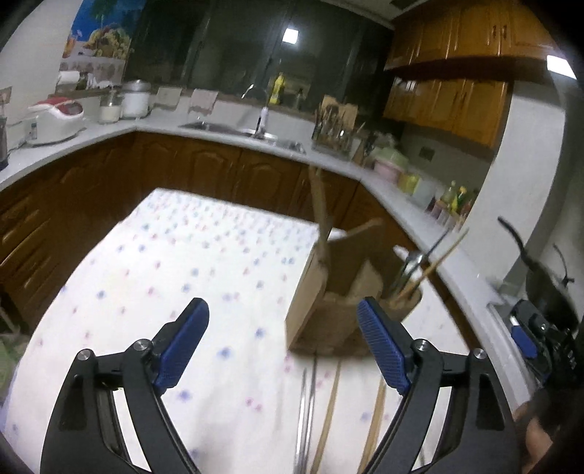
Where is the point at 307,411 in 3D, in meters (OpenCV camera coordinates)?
(0.031, 0.204, 0.209)

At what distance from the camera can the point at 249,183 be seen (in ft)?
4.153

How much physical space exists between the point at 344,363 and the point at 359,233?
18.6cm

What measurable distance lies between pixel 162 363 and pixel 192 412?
18.6cm

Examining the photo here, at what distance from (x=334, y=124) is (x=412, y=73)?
76.1 centimetres

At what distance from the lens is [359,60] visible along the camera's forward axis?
1.382 meters

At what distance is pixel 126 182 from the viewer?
116.6cm

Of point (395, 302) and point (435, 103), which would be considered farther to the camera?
point (435, 103)

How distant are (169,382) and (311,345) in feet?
0.801

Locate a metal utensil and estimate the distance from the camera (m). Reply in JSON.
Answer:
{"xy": [309, 413], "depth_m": 0.207}

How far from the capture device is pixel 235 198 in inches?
51.73

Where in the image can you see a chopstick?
[436, 266]

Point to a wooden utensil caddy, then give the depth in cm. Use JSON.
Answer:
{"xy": [321, 321], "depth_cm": 24.3}

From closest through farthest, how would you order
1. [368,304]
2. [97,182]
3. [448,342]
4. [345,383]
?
[368,304] < [345,383] < [448,342] < [97,182]

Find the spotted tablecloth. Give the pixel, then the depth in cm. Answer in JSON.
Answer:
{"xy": [204, 277], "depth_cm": 34.8}

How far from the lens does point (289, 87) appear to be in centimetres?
147.4

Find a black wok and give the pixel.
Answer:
(540, 277)

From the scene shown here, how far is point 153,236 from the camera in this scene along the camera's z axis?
38.6cm

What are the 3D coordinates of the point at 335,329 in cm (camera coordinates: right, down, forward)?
(6.7, 11.1, 25.6)

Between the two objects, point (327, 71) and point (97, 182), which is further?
point (327, 71)

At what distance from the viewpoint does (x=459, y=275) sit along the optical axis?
1.689ft

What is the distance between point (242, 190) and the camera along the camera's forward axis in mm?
1288

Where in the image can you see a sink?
(246, 133)
